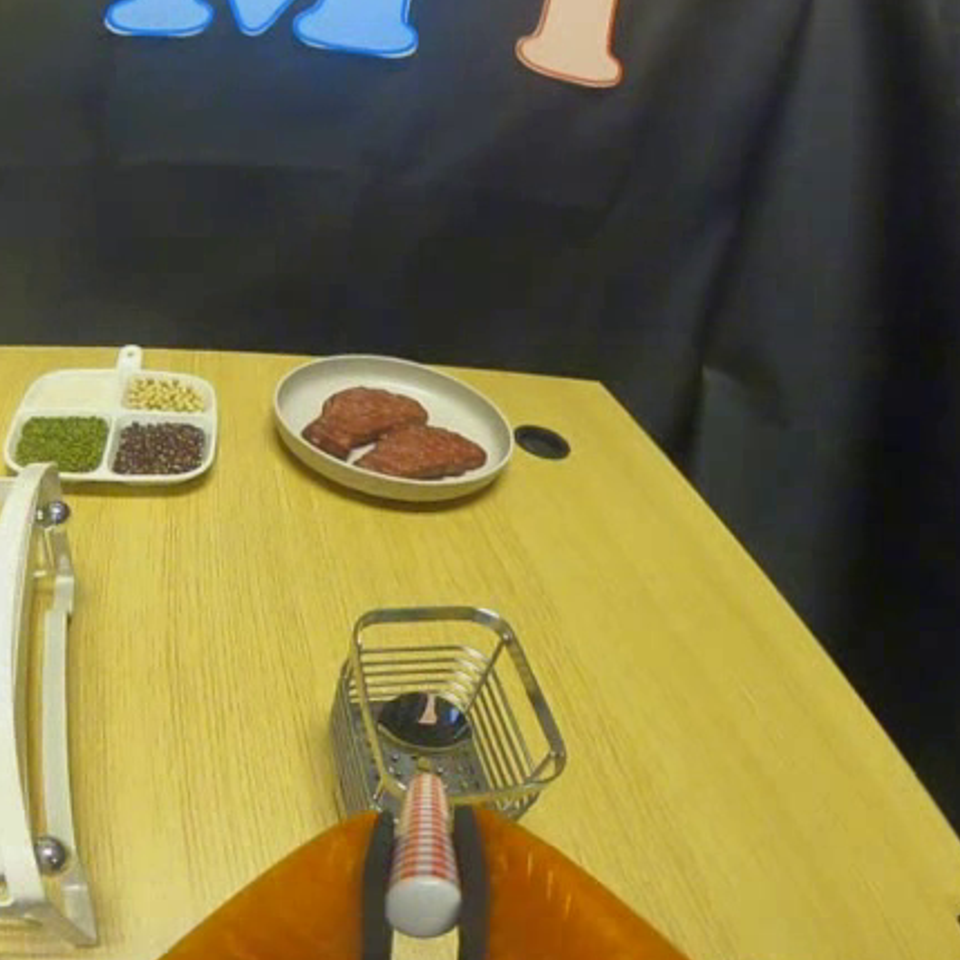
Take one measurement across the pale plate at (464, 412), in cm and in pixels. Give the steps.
Physical size ≈ 21.0 cm
Edge pixels: (273, 399), (509, 458)
Size in the image = √((509 − 273)² + (458 − 399)²) = 243 px
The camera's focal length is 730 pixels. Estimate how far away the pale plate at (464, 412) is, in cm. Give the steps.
Depth = focal length × physical size ÷ size in the image = 730 × 21.0 ÷ 243 = 63.1 cm
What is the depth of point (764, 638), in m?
0.48
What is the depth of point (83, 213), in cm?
67.1
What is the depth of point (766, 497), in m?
1.00
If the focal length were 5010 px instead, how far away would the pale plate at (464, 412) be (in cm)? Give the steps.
Depth = focal length × physical size ÷ size in the image = 5010 × 21.0 ÷ 243 = 433.0 cm
